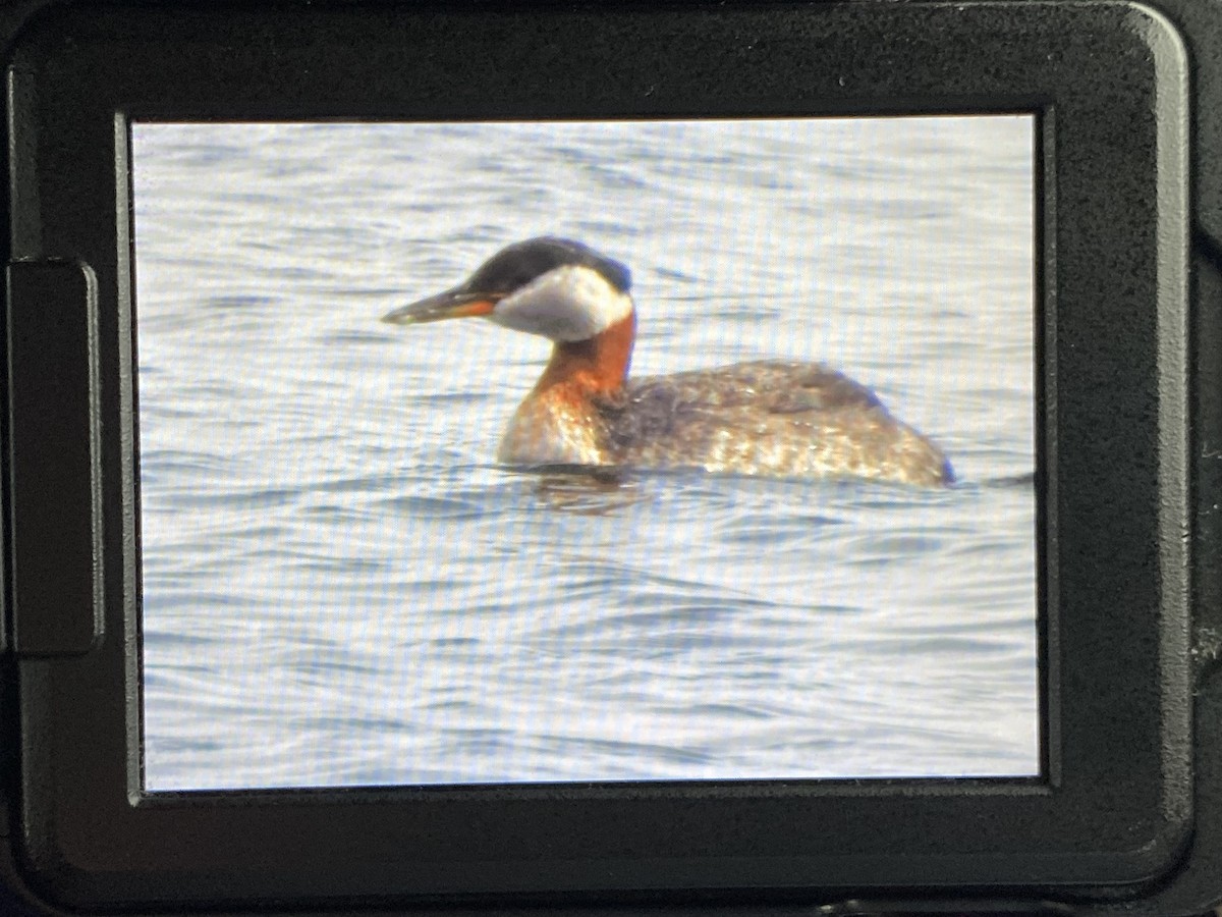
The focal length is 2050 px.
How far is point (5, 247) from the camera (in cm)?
13.7
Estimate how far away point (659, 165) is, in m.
0.14
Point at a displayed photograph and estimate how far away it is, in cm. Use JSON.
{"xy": [589, 451], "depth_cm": 14.1}
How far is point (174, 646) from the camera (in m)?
0.14
